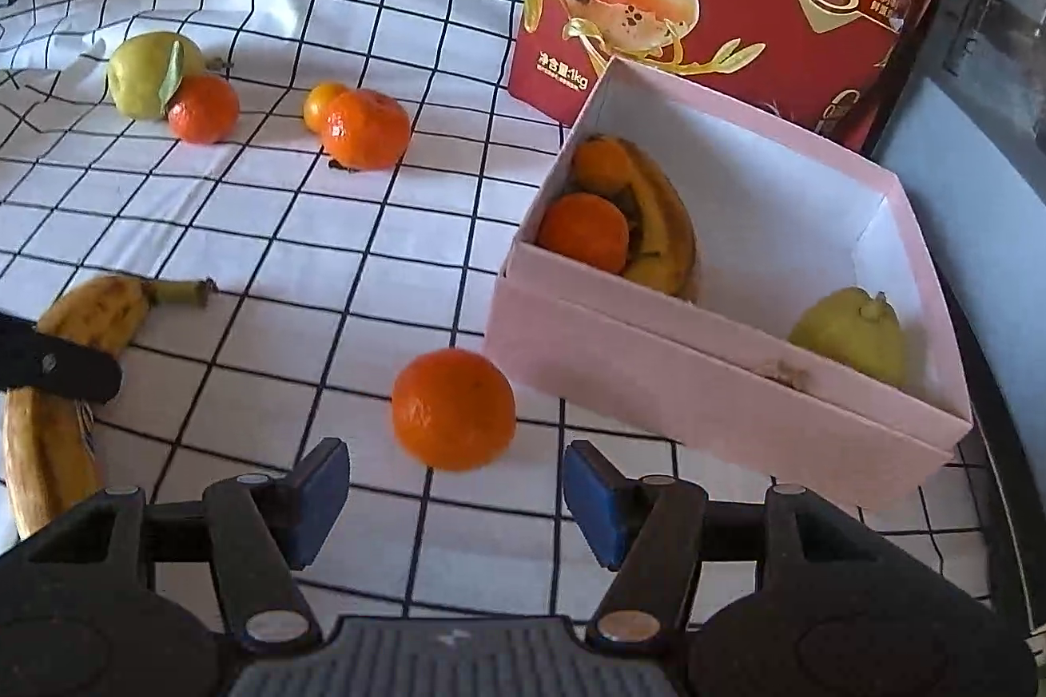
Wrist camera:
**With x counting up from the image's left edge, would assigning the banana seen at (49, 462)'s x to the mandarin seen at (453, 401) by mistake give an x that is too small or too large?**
Too small.

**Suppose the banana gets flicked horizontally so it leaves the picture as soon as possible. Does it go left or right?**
Left.

